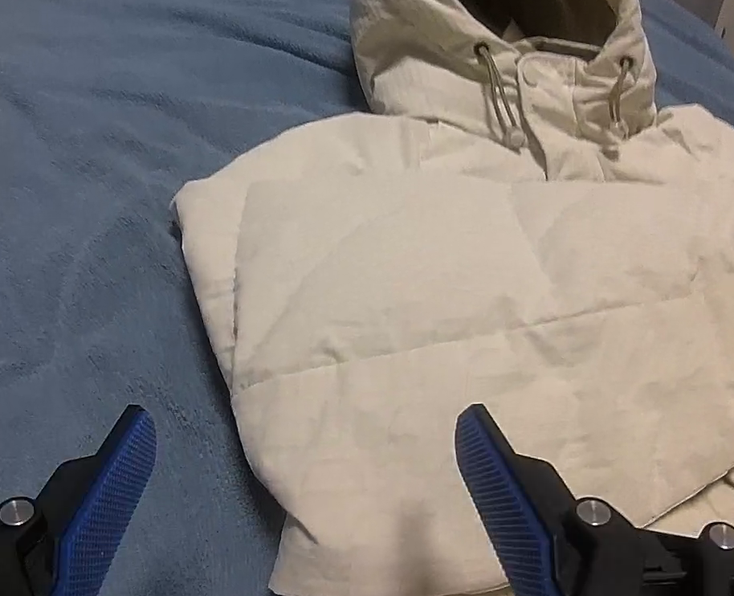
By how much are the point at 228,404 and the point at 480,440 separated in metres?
0.14

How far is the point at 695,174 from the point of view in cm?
34.4

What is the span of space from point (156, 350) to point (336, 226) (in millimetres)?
108

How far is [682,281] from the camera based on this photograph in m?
0.21

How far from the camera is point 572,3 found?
35.4cm

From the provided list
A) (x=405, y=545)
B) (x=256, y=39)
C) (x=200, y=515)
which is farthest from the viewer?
(x=256, y=39)

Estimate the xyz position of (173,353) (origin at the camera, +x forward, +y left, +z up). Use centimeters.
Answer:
(22.8, 9.4, -2.7)

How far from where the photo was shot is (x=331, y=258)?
0.695 feet

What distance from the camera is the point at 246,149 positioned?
0.32m

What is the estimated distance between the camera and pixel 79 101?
1.124ft

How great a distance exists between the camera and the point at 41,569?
2.23 inches

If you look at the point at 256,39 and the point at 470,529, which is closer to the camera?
the point at 470,529

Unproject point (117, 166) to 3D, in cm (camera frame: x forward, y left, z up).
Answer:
(30.0, 16.9, 9.1)

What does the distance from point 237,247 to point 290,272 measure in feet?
0.14

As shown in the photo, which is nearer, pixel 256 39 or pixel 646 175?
pixel 646 175

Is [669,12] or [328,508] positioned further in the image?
[669,12]

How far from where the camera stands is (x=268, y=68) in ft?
1.28

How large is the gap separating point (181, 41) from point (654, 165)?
43.8 centimetres

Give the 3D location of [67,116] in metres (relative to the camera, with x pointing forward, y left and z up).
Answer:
(0.330, 0.241, 0.150)

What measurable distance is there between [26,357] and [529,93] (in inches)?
14.21

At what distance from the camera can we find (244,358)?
192mm

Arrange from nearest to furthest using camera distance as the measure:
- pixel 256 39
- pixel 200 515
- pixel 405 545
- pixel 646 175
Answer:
pixel 405 545 → pixel 200 515 → pixel 646 175 → pixel 256 39

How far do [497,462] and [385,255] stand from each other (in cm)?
12.8
